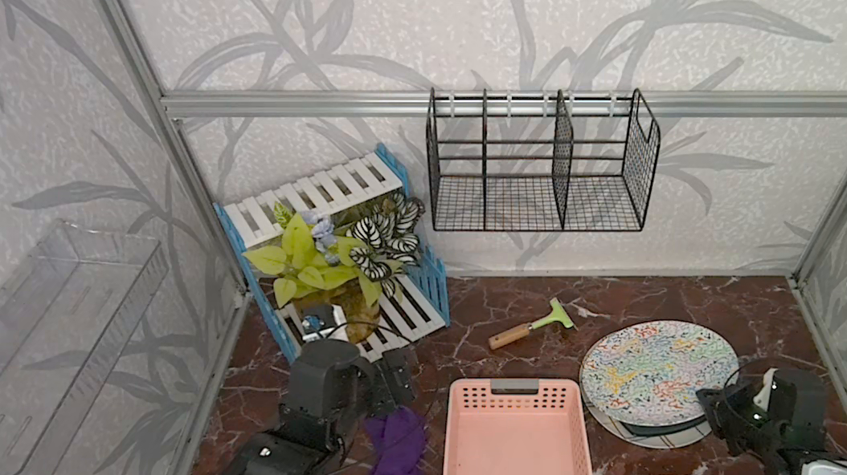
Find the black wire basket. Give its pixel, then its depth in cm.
(495, 162), 107.6 cm
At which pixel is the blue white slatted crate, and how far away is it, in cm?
(244, 220), 92.6 cm
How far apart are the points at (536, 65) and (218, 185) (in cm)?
61.9
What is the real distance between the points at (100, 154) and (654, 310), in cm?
96.9
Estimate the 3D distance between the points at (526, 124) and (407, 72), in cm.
21.8
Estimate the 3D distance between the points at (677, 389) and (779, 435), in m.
0.236
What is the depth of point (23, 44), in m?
0.714
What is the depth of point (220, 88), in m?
0.956
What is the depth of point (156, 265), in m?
0.760
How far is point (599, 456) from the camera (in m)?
0.972
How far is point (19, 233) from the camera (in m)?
0.708
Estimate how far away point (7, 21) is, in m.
0.688
